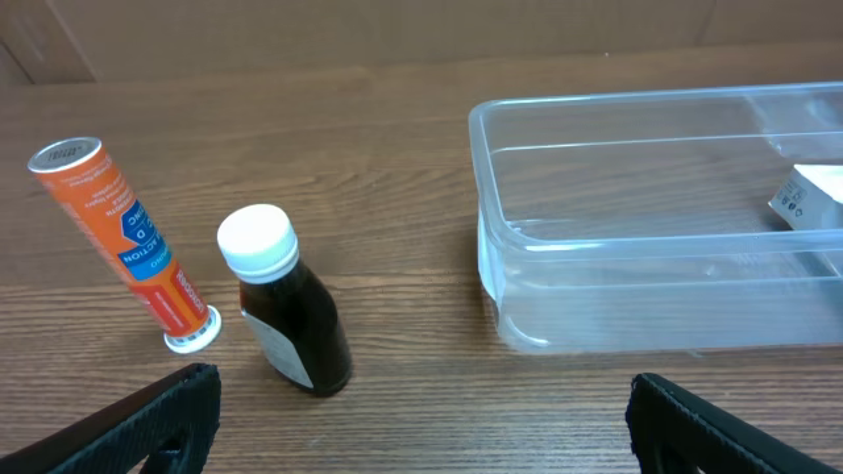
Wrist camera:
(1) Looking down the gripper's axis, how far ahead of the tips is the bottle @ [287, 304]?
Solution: 0.086 m
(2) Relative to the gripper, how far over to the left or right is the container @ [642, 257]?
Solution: 0.095 m to the right
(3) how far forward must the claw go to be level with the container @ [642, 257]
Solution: 0.091 m
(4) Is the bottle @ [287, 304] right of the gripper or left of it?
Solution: Left
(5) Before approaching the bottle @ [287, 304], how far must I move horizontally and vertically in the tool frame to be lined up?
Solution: 0.059 m to the left; 0.038 m down
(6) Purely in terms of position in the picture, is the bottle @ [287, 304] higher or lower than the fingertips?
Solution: Higher
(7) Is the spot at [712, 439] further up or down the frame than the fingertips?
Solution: Down
